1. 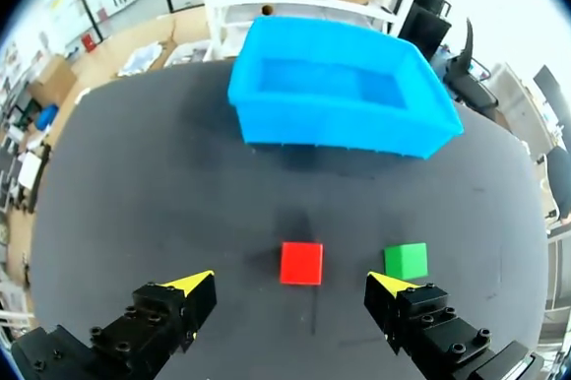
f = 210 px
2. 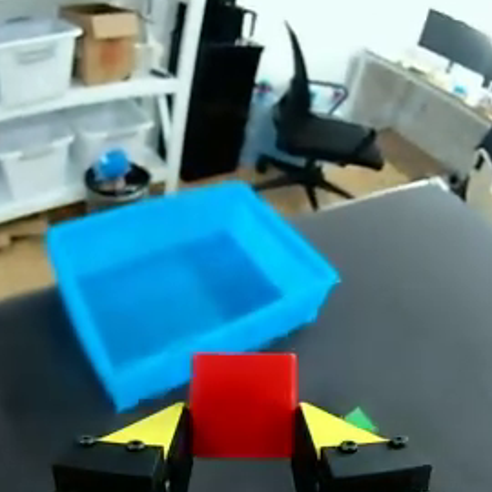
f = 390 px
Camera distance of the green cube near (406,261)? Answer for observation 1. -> 6 in
